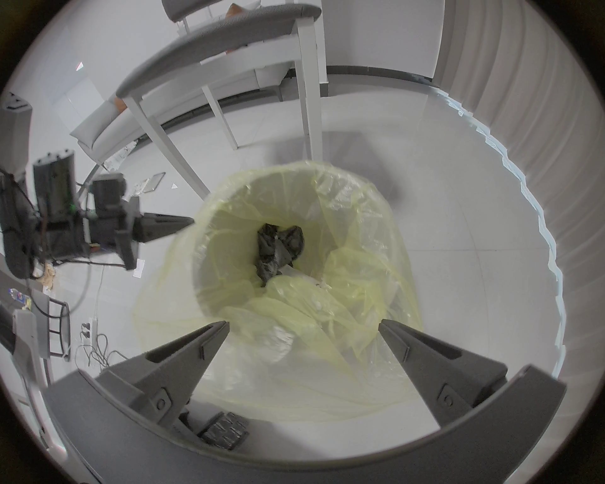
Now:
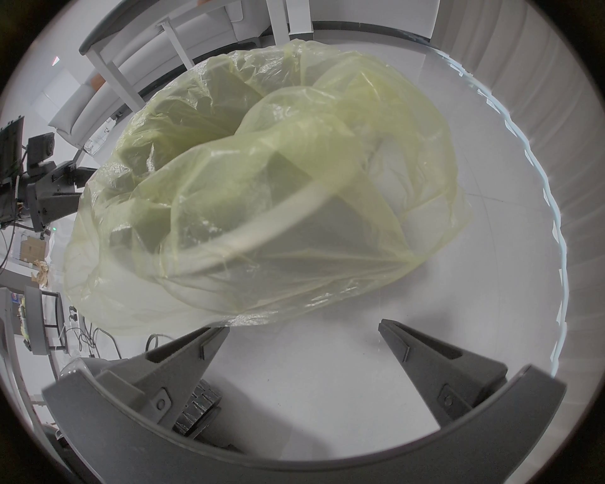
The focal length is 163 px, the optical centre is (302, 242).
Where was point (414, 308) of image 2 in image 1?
hidden
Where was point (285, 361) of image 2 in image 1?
[308, 393]
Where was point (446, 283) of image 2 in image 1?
[440, 329]
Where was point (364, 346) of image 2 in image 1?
[372, 381]
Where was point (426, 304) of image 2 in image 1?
hidden
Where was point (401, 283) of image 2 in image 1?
hidden
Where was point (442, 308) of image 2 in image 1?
hidden
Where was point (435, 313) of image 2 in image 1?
hidden
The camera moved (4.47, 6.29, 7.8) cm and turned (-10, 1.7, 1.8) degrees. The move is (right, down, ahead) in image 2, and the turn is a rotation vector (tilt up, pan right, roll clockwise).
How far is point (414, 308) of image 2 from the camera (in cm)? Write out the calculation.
In image 1: hidden, so can't triangulate
Depth by eye ≈ 24.7 cm
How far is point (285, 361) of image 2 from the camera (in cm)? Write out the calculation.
In image 1: (308, 393)
Lens distortion: too large to triangulate
Depth by eye ≈ 24.9 cm
